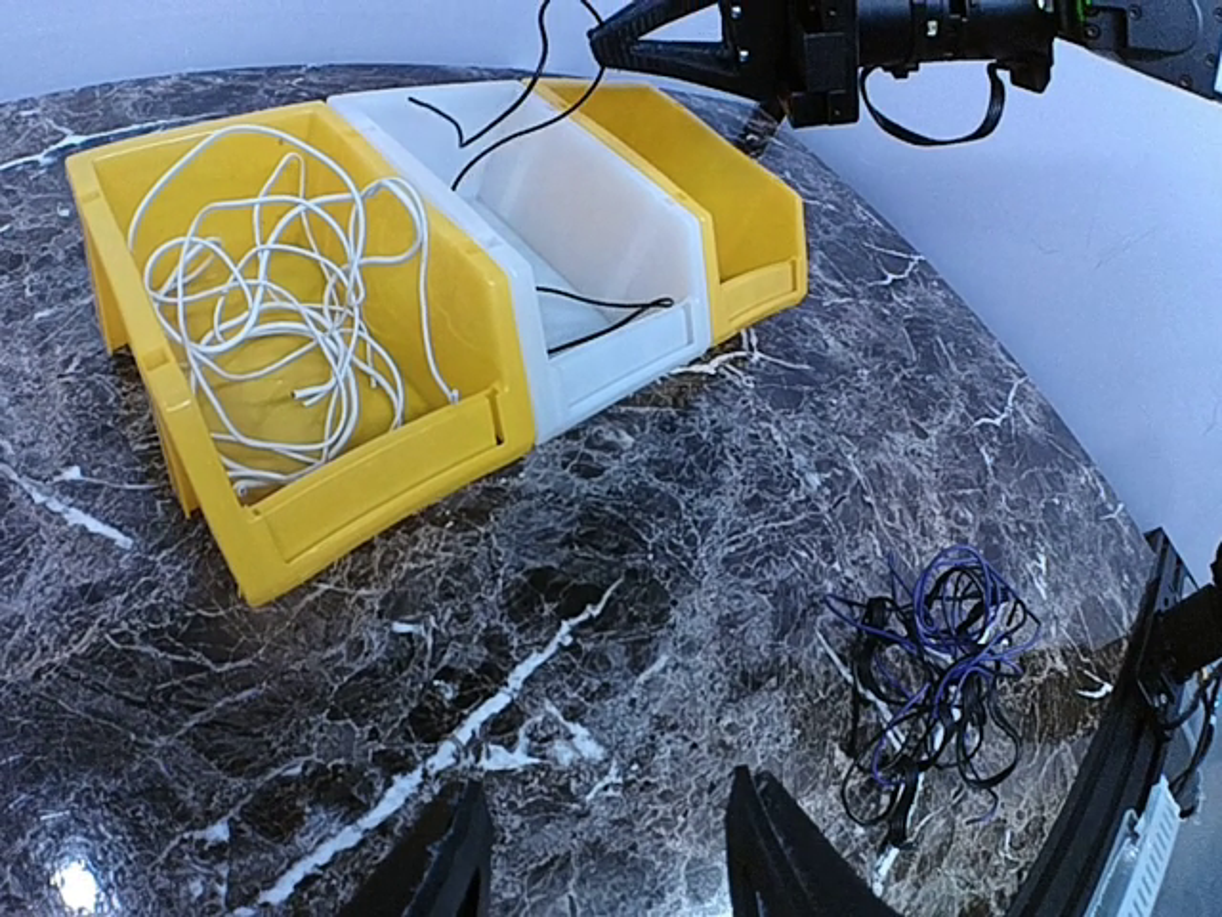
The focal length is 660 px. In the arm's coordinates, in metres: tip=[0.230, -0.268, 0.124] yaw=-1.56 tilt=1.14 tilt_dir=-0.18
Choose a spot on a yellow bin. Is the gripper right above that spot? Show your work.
Yellow bin: at (753, 209)
Going straight down, the gripper lands at: (467, 855)
Gap right in the picture: about 0.131 m
Gap up in the picture: about 0.360 m
Picture right, in the arm's axes = (cos(yaw), sin(yaw)) = (cos(-1.56), sin(-1.56)) = (0.011, -1.000)
Picture up, in the arm's axes = (-sin(yaw), cos(yaw)) = (1.000, 0.011)
Move = gap right * picture right + gap up * picture up = 0.131 * (0.011, -1.000) + 0.360 * (1.000, 0.011) = (0.361, -0.127) m
Goal = tip + move = (0.230, -0.268) + (0.361, -0.127) = (0.591, -0.395) m
Length of the move = sqrt(0.361^2 + (-0.127)^2) = 0.383 m
Lined up (within 0.02 m)? 0.383 >= 0.02, so no
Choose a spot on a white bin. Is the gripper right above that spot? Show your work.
White bin: at (566, 214)
Going straight down, the gripper lands at: (467, 855)
Gap right in the picture: about 0.012 m
Gap up in the picture: about 0.308 m
Picture right, in the arm's axes = (cos(yaw), sin(yaw)) = (cos(-1.56), sin(-1.56)) = (0.011, -1.000)
Picture up, in the arm's axes = (-sin(yaw), cos(yaw)) = (1.000, 0.011)
Move = gap right * picture right + gap up * picture up = 0.012 * (0.011, -1.000) + 0.308 * (1.000, 0.011) = (0.308, -0.009) m
Goal = tip + move = (0.230, -0.268) + (0.308, -0.009) = (0.538, -0.277) m
Length of the move = sqrt(0.308^2 + (-0.009)^2) = 0.308 m
Lined up (within 0.02 m)? 0.308 >= 0.02, so no
